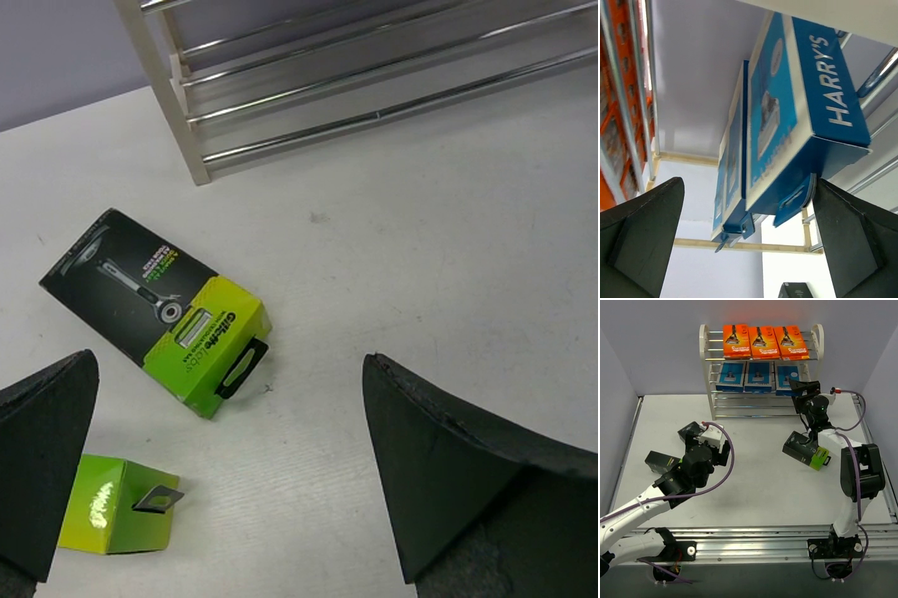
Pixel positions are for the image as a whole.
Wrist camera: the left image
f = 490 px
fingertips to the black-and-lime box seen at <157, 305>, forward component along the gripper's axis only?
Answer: Around 16.7cm.
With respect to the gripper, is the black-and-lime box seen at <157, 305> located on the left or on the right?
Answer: Left.
